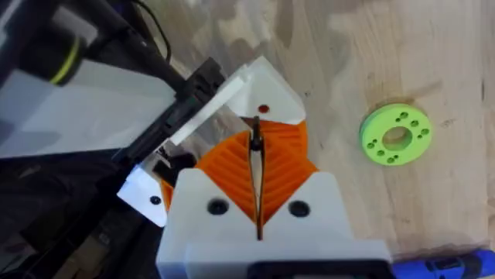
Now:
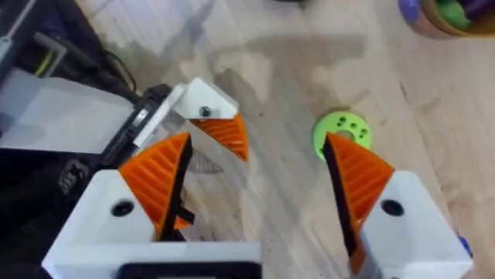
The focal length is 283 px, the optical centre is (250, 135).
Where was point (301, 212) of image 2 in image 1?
hidden
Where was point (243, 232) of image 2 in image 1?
hidden
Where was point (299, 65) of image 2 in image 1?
[366, 41]
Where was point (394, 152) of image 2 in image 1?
[449, 156]
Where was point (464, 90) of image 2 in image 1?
out of view
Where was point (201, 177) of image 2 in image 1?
hidden
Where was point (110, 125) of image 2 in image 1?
[144, 112]
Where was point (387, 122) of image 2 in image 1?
[451, 122]
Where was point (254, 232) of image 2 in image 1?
hidden
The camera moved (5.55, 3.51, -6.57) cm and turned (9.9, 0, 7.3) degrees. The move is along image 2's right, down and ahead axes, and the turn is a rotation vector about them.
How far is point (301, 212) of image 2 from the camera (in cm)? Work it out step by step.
Same point in image 1: hidden, so can't triangulate
Depth ≈ 50.5 cm
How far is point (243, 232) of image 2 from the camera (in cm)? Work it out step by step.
Same point in image 1: hidden, so can't triangulate
Depth ≈ 52.6 cm
